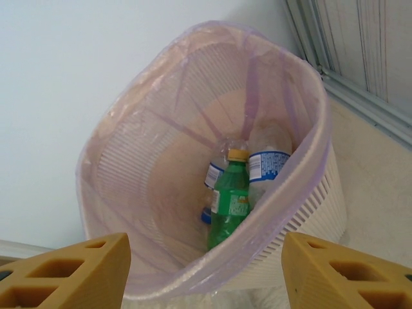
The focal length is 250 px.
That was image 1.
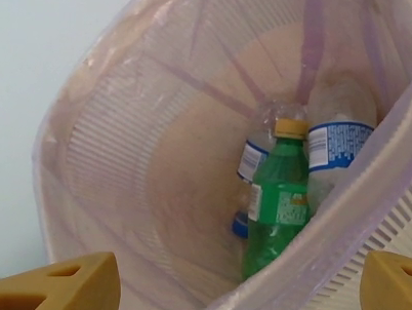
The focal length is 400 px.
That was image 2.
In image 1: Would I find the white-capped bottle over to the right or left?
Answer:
right
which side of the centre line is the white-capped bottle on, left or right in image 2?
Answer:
right
